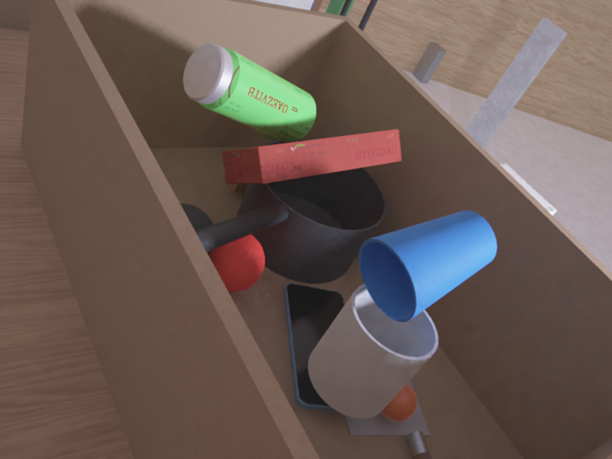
Taking depth into account, the box located at (310, 157) and the pot located at (301, 236) are 0.100 m apart.
Taking depth into account, the mug located at (365, 362) and the ball located at (401, 405) are 0.103 m apart.
Taking depth into account, the spot at pixel (336, 291) and the spot at pixel (511, 421) are 0.246 m apart.
Taking depth into account, the spot at pixel (460, 386) and the spot at pixel (406, 445) are 0.125 m apart.
Taking depth into account, the spot at pixel (513, 317) and the spot at pixel (253, 187) are 0.326 m apart.
The range from the camera to the box located at (310, 157) is 0.562 m.
